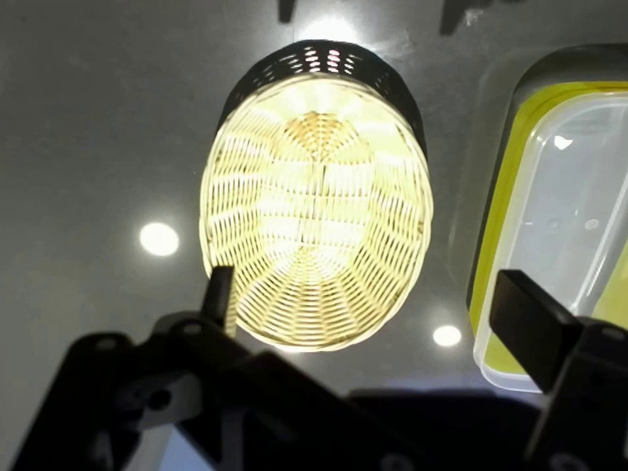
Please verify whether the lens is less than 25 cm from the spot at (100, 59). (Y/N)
N
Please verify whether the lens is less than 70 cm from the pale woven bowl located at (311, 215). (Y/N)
Y
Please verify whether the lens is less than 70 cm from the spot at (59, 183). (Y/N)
Y
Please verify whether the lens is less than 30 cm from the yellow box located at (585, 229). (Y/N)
N
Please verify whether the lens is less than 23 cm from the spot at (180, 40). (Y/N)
N
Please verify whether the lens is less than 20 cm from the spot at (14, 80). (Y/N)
N
